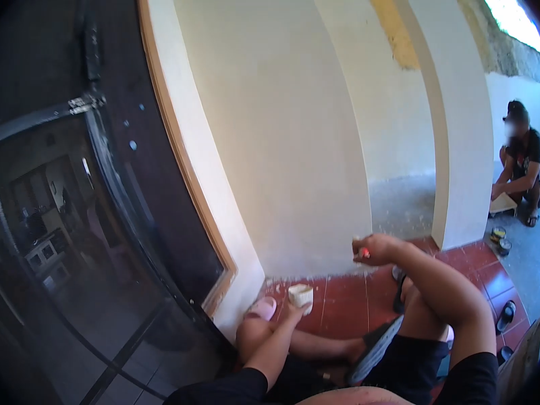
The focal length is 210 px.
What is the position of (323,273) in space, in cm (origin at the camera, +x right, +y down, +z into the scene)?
(28.1, 37.2, 102.2)

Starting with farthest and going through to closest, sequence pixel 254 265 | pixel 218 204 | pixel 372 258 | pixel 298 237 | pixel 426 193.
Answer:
pixel 426 193
pixel 254 265
pixel 298 237
pixel 218 204
pixel 372 258

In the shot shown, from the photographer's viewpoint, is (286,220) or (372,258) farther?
(286,220)

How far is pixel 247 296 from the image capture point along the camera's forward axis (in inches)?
36.44

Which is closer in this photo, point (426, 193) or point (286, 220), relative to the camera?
point (286, 220)

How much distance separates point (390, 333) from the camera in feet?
1.629

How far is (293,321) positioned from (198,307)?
0.314 m

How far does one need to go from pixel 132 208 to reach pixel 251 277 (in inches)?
28.75

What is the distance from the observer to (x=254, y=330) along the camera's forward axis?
0.570 metres

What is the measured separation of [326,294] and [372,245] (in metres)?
0.592

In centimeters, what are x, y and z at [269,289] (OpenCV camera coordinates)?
(-0.1, 46.4, 104.6)

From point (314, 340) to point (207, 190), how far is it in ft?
2.313

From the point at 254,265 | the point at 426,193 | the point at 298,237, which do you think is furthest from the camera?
the point at 426,193

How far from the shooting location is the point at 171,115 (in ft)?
2.057

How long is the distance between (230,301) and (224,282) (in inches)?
3.41

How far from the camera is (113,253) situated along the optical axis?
3.556ft

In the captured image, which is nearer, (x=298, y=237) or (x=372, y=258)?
(x=372, y=258)

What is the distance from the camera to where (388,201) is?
1545 millimetres

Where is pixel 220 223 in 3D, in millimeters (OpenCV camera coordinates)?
(-206, 88, 856)

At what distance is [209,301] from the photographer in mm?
691

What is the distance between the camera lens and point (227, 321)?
2.411ft

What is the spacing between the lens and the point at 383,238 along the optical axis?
42.4 cm

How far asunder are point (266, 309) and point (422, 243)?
0.930m
